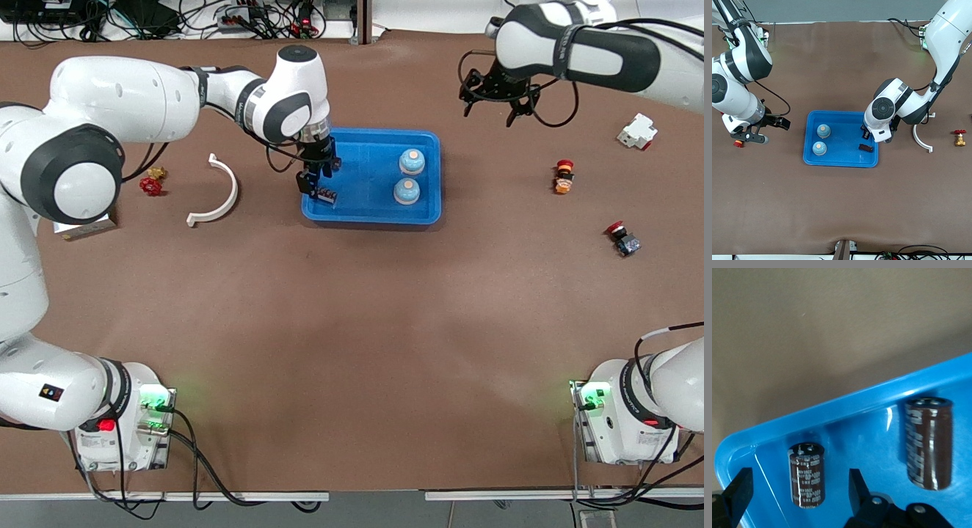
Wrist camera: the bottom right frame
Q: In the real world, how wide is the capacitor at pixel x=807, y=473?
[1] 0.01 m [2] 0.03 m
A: 2
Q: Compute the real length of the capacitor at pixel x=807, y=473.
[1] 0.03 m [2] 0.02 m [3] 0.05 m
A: 3
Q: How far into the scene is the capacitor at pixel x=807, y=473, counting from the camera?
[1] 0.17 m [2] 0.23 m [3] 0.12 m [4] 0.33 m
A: 1
